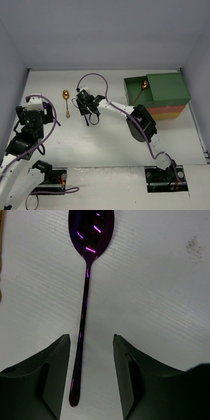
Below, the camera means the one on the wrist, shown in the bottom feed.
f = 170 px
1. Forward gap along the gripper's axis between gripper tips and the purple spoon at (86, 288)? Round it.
4 cm
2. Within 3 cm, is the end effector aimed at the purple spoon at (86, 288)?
Yes
